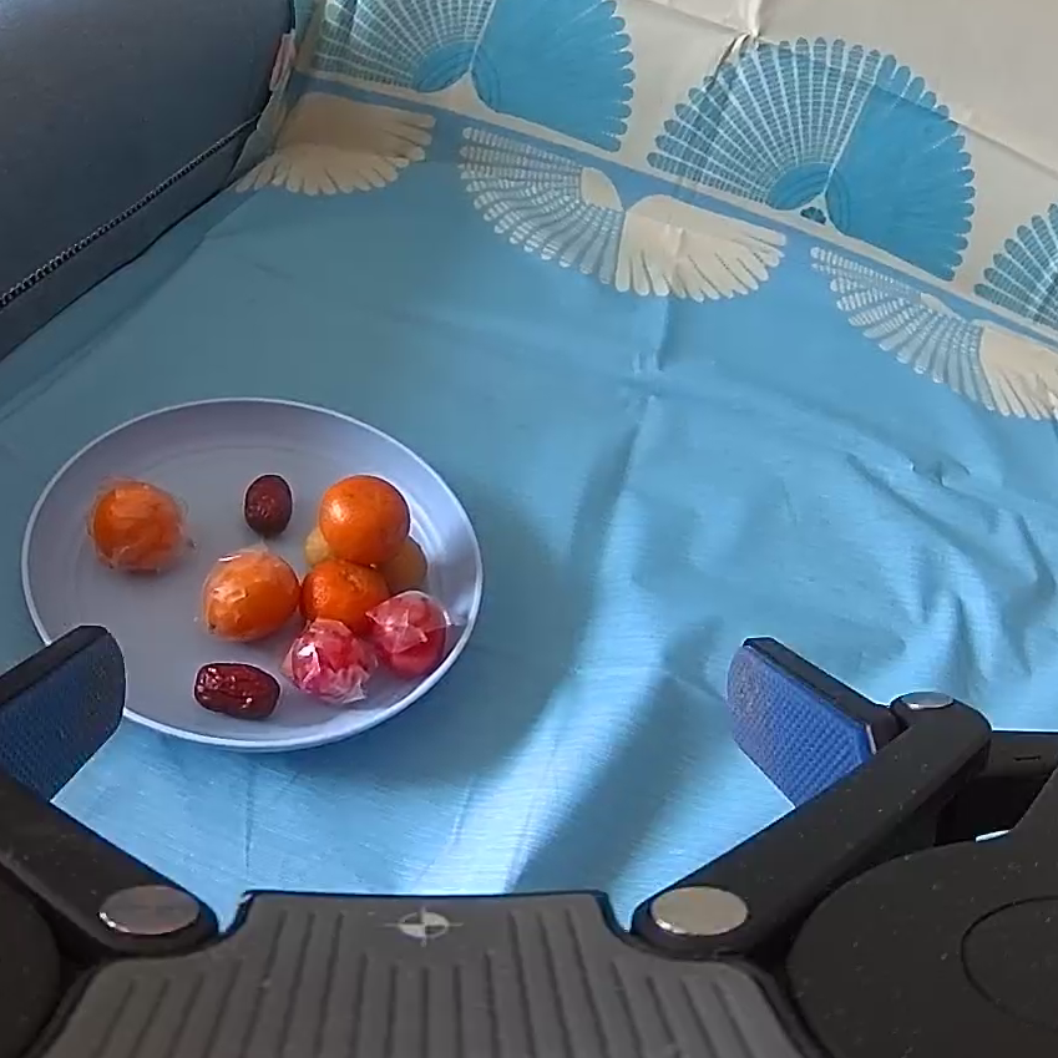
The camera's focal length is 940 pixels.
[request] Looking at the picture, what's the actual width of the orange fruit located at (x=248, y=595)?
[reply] approx. 0.039 m
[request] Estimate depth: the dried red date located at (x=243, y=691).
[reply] approx. 0.339 m
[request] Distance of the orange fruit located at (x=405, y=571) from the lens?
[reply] approx. 0.396 m
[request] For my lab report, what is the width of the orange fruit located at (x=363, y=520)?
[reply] approx. 0.037 m
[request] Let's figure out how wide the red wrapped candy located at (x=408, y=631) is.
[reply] approx. 0.031 m
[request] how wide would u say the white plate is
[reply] approx. 0.195 m
